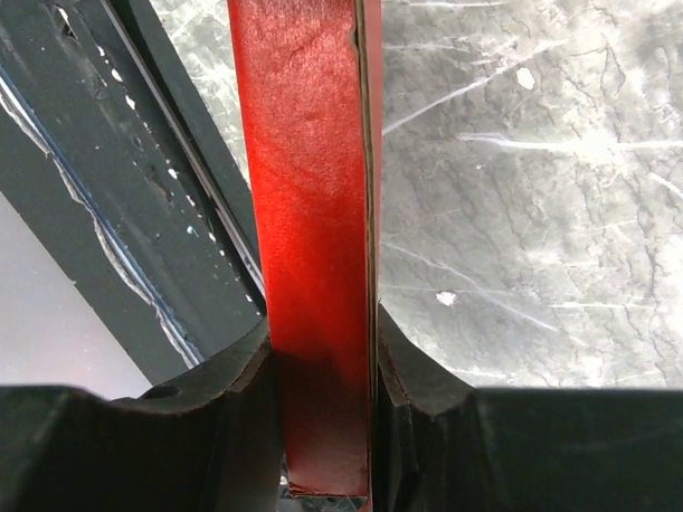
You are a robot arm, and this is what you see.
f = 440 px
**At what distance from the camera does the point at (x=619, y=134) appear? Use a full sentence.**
The estimated depth of the point at (x=619, y=134) from the camera is 16.9 cm.

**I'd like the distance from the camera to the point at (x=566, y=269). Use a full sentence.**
The range from the camera to the point at (x=566, y=269) is 20.0 cm.

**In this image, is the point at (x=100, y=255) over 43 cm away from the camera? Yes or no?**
No

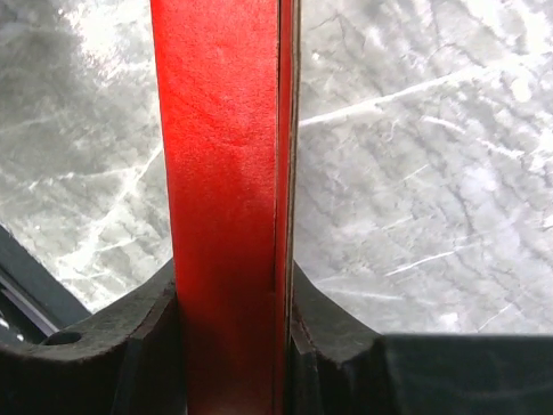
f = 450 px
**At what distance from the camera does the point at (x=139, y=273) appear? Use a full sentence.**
The estimated depth of the point at (x=139, y=273) from the camera is 19.8 cm.

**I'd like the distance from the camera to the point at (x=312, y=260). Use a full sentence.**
The range from the camera to the point at (x=312, y=260) is 20.2 cm.

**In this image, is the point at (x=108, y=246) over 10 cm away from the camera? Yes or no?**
Yes

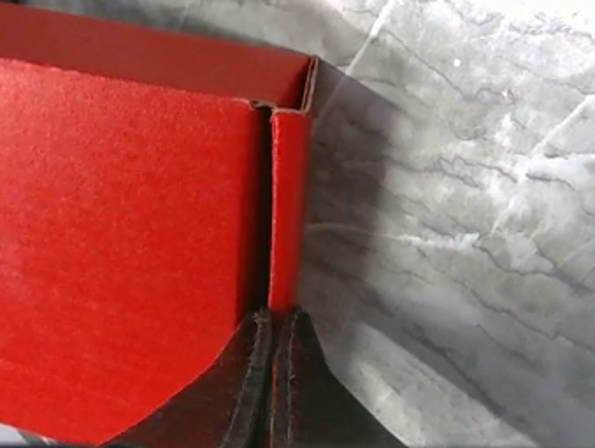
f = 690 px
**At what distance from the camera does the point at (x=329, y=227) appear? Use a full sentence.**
The estimated depth of the point at (x=329, y=227) from the camera is 15.2 cm.

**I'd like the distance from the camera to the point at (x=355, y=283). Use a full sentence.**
The range from the camera to the point at (x=355, y=283) is 15.3 cm.

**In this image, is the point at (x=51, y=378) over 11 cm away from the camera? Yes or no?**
Yes

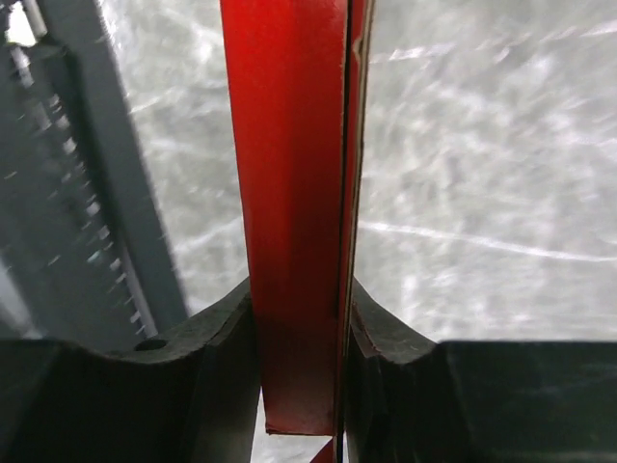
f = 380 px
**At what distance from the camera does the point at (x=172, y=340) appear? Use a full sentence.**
The estimated depth of the point at (x=172, y=340) from the camera is 7.7 cm.

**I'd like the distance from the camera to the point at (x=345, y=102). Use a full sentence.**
The range from the camera to the point at (x=345, y=102) is 8.0 cm.

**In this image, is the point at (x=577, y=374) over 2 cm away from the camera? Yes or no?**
Yes

